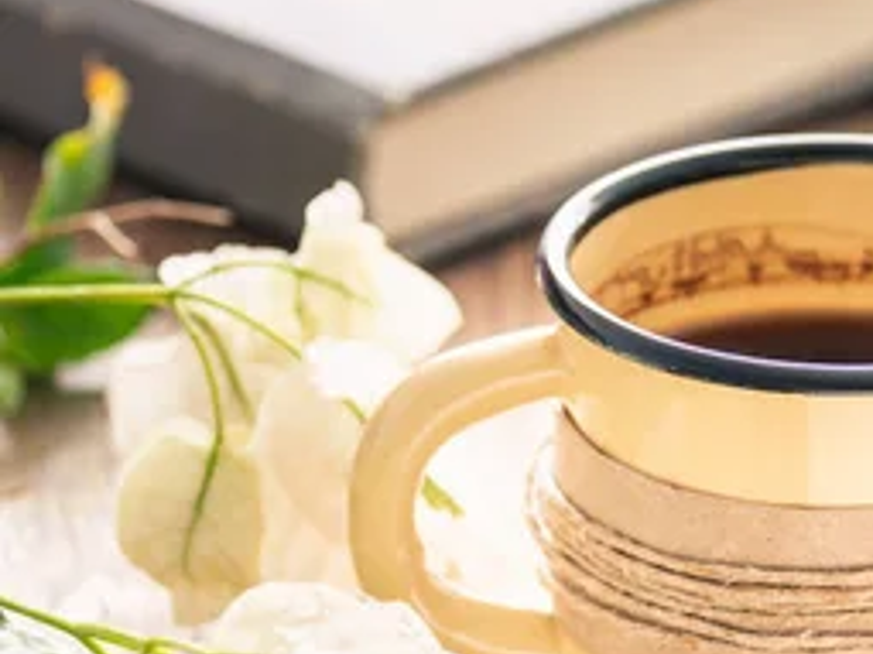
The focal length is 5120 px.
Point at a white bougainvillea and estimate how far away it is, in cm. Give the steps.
Position in the image: (265, 405)
Edge pixels: (166, 587), (361, 203)
Size in the image = sqrt((361 - 166)^2 + (587 - 203)^2) = 431 px
Physical size ≈ 6.1 cm
Distance = focal length * physical size / size in the image = 5120 * 6.1 / 431 = 72.5 cm
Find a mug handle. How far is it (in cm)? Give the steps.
Position in the image: (405, 474)
Edge pixels: (443, 642), (457, 350)
Size in the image = sqrt((457 - 443)^2 + (642 - 350)^2) = 292 px
Physical size ≈ 4.0 cm
Distance = focal length * physical size / size in the image = 5120 * 4.0 / 292 = 70.1 cm
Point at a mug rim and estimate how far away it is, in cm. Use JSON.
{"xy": [813, 371], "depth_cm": 66.4}
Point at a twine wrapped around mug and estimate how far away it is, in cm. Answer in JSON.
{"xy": [830, 583], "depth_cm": 67.6}
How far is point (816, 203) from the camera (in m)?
0.734
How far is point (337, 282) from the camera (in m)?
0.731
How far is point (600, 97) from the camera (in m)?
0.891
